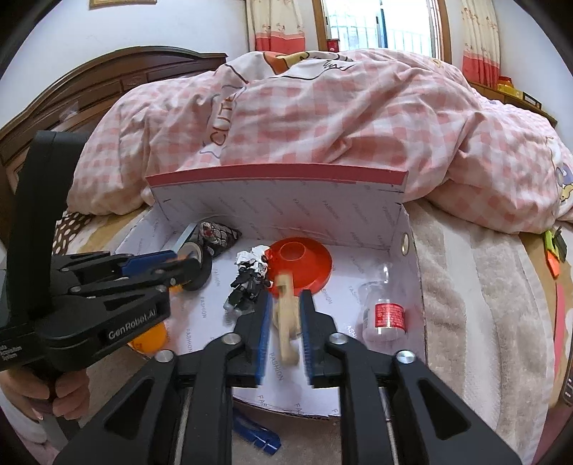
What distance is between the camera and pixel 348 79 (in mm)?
218

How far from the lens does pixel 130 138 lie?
0.307 meters

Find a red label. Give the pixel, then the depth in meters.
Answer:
(381, 318), 0.132 meters

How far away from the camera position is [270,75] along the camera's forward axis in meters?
0.275

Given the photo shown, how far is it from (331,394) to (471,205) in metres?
0.269

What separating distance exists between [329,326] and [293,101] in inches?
10.40

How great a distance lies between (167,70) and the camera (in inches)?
38.47

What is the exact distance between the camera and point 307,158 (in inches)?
9.28

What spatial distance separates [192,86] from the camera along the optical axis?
0.287 m

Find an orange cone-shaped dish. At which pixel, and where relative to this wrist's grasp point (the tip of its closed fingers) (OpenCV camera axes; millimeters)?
(301, 264), offset (12, -16, 58)

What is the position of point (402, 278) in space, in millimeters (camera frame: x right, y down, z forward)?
(94, 31, 159)

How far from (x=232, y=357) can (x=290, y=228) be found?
0.163 m

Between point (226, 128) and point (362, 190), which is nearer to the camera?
point (362, 190)

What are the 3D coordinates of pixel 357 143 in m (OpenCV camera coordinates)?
(0.080, -0.109, 0.221)

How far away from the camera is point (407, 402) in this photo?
4.6 centimetres

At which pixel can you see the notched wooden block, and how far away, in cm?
(287, 315), 16.0 cm

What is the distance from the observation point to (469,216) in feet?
0.704

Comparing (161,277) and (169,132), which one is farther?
(169,132)

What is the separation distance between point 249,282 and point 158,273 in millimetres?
71

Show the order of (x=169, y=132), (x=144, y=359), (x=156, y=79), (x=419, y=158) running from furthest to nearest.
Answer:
(x=156, y=79), (x=169, y=132), (x=419, y=158), (x=144, y=359)
